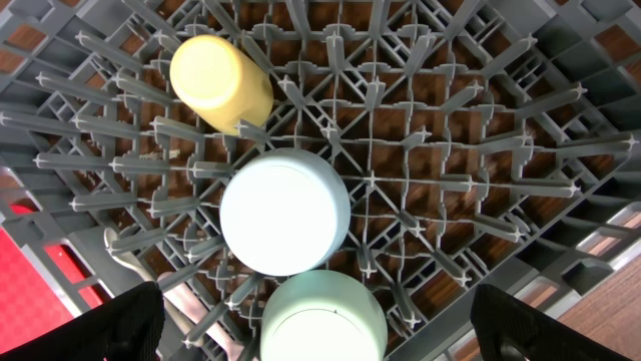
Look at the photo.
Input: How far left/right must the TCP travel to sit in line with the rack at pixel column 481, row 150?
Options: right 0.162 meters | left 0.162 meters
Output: right 0.162 meters
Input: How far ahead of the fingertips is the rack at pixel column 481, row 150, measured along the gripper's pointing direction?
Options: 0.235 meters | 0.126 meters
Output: 0.235 meters
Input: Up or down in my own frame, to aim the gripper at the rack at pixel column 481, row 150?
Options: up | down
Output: down
